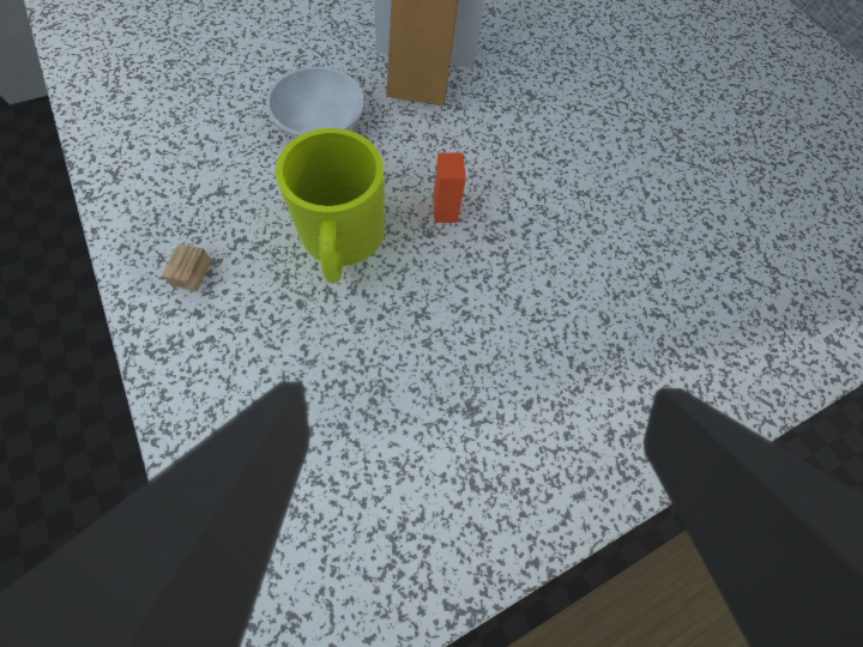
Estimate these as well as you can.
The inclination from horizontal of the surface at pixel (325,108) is 0 deg.
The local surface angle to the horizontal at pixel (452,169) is 0 deg.
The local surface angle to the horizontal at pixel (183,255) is 0 deg.
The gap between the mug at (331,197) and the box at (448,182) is 0.040 metres.
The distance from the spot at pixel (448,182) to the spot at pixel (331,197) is 0.104 metres.
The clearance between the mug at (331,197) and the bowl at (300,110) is 0.044 metres.
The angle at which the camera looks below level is 67 deg.
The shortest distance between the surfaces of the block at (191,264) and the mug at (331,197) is 0.068 metres.
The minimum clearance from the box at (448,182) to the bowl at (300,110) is 0.090 metres.
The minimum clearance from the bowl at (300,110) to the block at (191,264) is 0.122 metres.
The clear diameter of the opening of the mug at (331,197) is 0.062 metres.
